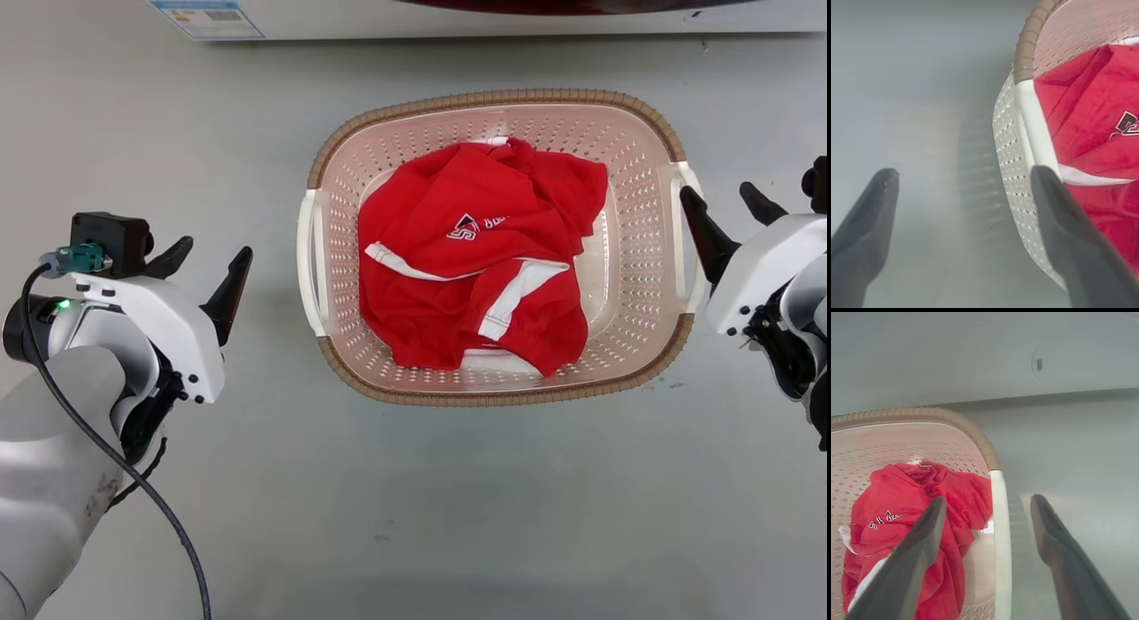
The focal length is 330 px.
Looking at this photo, what's the depth of the point at (869, 141)?
A) 304 millimetres
B) 1091 millimetres
C) 465 millimetres
D) 713 millimetres
A
Determine whether the point at (906, 203) is positioned at a distance of less than 530 millimetres from the camera.
A) Yes
B) No
A
From this vantage point, how far off is the point at (988, 31)?
A) 653 millimetres
B) 339 millimetres
B
Please report the distance between the lens and the point at (1125, 193).
A) 510 millimetres
B) 277 millimetres
B
Give me the direct distance from the point at (988, 31) to the point at (915, 265).
A) 152 millimetres
B) 240 millimetres
B
Is the point at (1023, 51) or the point at (955, 12) the nearer one?
A) the point at (955, 12)
B) the point at (1023, 51)
B
how far away is the point at (915, 265) from the camera in this shot
A) 623 millimetres
B) 301 millimetres
B
